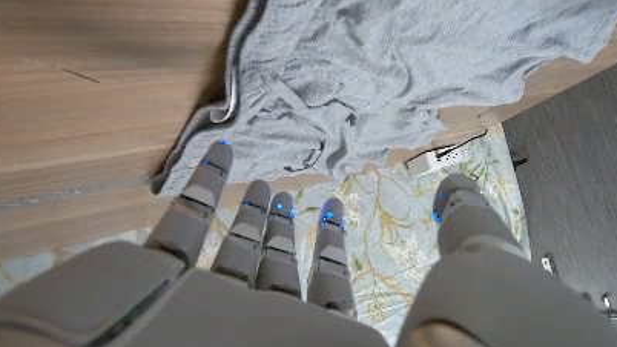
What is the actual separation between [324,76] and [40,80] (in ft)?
0.576

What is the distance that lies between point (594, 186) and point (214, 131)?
2046 millimetres

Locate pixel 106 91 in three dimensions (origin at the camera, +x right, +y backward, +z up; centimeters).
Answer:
(-12.4, -21.9, 4.6)

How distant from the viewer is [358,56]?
0.255m

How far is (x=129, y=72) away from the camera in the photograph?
21.0 centimetres

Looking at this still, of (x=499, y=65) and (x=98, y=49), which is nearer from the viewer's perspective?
(x=98, y=49)

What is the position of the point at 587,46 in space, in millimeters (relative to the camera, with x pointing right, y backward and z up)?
(313, -394, 129)

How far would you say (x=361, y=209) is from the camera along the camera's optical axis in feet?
2.721

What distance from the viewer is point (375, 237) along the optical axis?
0.819 m

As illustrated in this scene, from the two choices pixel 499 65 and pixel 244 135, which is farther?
pixel 499 65

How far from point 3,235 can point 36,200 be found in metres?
0.120

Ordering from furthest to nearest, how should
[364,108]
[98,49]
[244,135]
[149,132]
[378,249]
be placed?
[378,249] → [364,108] → [244,135] → [149,132] → [98,49]

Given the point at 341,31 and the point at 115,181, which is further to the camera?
the point at 115,181

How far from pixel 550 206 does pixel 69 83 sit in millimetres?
2230

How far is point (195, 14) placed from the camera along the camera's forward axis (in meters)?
0.186

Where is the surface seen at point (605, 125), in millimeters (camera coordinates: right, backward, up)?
(1391, -1606, 203)

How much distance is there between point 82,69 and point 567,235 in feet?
7.394

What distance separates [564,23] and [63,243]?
69.0 cm

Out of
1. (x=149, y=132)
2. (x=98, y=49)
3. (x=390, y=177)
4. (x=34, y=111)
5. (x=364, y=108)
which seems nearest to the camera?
(x=98, y=49)

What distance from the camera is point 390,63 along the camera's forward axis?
28.0 cm

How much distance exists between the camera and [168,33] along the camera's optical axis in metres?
0.192

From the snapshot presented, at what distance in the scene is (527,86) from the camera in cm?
59.1

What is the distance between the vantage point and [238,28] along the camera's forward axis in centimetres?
19.4
